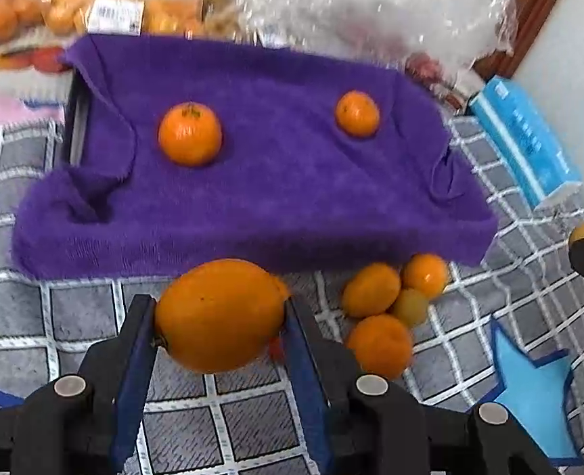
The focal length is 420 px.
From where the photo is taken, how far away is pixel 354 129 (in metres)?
0.359

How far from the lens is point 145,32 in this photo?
1.106 ft

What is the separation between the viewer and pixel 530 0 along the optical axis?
0.549 m

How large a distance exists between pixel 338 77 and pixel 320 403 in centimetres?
36.8

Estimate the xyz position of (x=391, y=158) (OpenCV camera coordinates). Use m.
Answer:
(0.093, -0.070, 0.371)

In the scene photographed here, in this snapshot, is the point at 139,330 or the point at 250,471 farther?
the point at 250,471

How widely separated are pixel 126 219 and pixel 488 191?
0.356 meters

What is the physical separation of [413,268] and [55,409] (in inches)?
10.20

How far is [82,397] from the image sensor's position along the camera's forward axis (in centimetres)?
6.7

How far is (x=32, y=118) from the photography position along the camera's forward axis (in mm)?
258

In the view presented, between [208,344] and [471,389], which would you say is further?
[471,389]

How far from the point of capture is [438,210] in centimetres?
34.9

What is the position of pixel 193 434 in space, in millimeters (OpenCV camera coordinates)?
(-45, 100, 190)

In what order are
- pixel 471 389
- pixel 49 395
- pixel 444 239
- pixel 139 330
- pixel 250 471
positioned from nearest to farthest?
pixel 49 395 → pixel 139 330 → pixel 250 471 → pixel 471 389 → pixel 444 239

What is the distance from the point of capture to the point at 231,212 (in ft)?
0.901

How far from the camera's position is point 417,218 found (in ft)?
1.098

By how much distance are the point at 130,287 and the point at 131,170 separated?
86 mm

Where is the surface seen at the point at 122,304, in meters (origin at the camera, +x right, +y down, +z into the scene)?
(-0.092, 0.039, 0.215)

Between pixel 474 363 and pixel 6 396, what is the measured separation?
300 millimetres

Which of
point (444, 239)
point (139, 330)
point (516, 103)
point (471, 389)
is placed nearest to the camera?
point (139, 330)

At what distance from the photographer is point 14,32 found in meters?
0.307

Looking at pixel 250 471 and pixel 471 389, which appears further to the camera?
pixel 471 389

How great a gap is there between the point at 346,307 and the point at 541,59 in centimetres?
63.8
